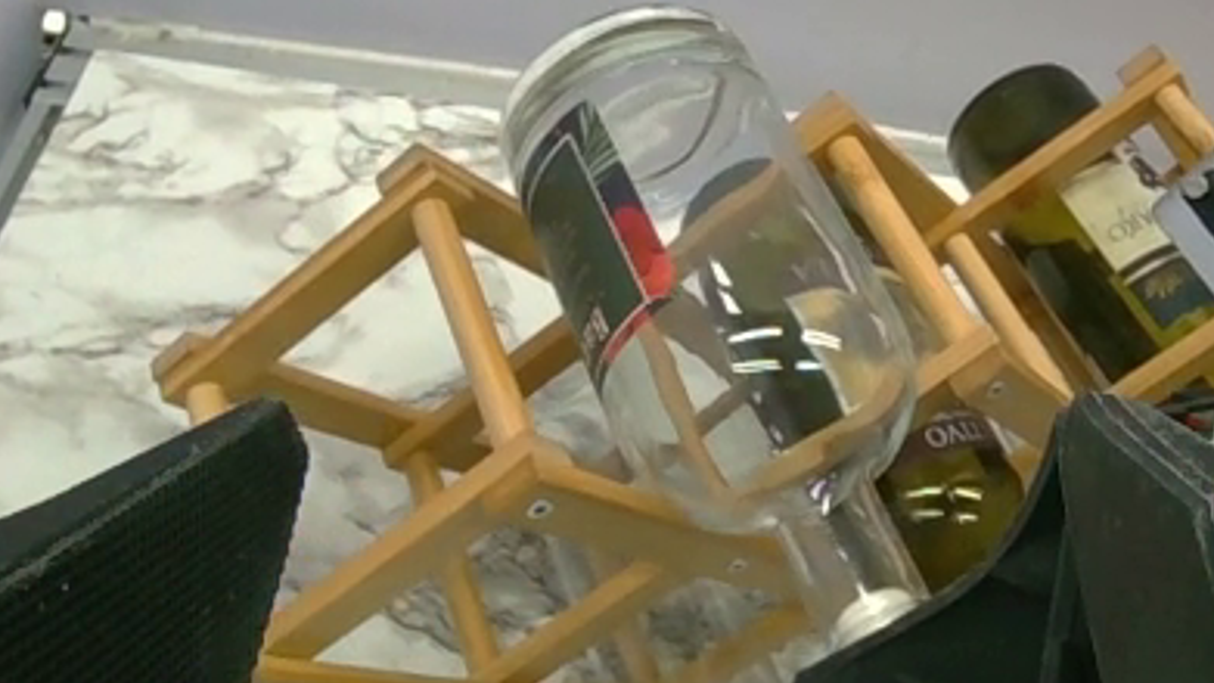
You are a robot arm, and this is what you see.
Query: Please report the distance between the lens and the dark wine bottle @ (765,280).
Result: 15.0 inches.
